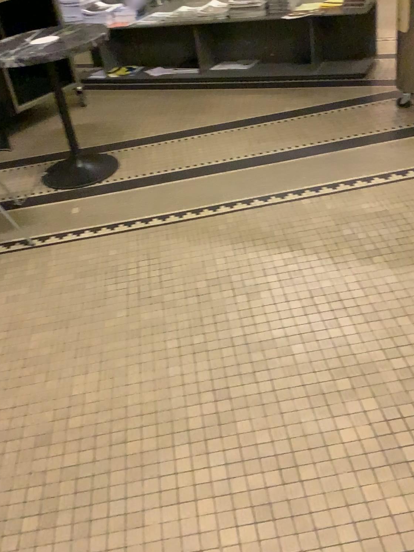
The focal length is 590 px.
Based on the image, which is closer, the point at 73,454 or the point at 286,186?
the point at 73,454

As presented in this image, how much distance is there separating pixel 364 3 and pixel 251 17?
768mm

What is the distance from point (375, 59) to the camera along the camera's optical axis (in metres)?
4.05

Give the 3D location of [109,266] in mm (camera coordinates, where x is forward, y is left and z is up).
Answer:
(2426, 402, 39)

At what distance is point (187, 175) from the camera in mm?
3051

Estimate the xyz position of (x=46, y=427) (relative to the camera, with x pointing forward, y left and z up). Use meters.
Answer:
(1.75, 0.48, -0.45)

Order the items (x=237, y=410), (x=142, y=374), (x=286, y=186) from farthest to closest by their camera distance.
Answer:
(x=286, y=186), (x=142, y=374), (x=237, y=410)

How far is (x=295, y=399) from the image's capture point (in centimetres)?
171

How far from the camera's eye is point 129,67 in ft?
15.5

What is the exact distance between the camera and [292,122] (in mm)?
3443

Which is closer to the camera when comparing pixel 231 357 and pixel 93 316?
pixel 231 357

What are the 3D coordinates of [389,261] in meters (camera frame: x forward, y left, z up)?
(2.19, -0.68, 0.06)

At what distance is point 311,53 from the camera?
4186 mm

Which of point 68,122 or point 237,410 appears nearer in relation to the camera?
point 237,410

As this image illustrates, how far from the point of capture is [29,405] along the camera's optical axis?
1840 mm

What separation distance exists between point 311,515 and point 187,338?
75 cm

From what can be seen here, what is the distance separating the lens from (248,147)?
3.23m

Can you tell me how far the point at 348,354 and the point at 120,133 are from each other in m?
2.38

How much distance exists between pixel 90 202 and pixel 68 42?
821 mm

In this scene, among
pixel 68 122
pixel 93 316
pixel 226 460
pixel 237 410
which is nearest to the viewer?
pixel 226 460

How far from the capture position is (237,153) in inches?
126

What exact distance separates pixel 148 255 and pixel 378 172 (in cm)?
117

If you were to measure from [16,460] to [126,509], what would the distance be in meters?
0.39
